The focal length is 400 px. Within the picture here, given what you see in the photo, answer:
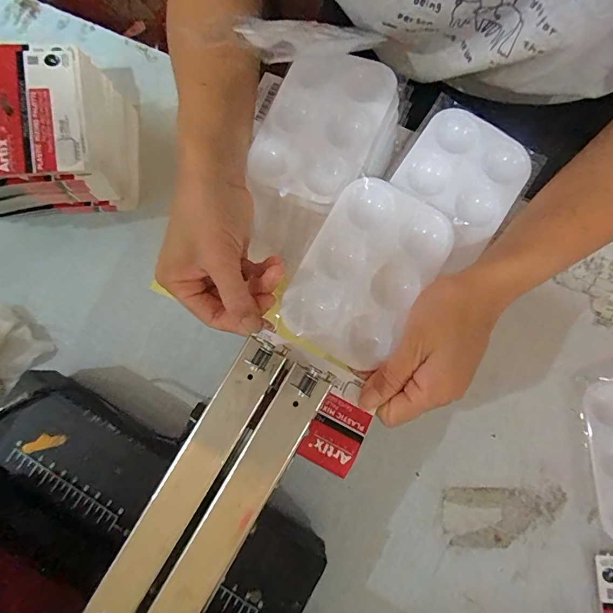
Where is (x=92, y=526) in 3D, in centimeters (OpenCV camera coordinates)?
(-14.5, 14.9, 26.8)

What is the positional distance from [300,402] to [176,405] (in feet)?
0.517

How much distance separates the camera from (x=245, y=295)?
0.840 ft

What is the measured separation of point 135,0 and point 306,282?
67.8 centimetres

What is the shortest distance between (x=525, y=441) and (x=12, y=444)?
39.4 centimetres

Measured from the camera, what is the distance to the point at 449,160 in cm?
29.8

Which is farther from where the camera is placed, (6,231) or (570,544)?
(6,231)

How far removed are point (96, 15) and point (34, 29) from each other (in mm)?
344

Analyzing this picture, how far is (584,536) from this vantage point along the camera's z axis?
0.309 m

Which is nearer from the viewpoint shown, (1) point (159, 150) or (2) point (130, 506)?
(2) point (130, 506)

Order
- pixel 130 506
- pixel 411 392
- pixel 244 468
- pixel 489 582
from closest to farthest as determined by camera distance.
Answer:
1. pixel 244 468
2. pixel 411 392
3. pixel 130 506
4. pixel 489 582

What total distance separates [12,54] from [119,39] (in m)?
0.136

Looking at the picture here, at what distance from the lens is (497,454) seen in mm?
323

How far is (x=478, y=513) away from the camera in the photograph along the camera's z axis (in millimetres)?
315

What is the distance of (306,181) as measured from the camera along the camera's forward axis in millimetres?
284

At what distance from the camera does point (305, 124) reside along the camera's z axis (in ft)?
0.985

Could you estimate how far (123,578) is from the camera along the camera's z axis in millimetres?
217

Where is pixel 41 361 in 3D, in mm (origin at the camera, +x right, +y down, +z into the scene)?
(-226, 47, 337)

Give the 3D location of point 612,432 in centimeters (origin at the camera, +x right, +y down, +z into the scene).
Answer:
(24.4, 10.1, 31.6)

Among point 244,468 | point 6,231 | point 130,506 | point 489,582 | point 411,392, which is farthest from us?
point 6,231

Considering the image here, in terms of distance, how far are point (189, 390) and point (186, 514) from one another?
0.429 feet

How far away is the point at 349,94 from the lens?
0.984ft
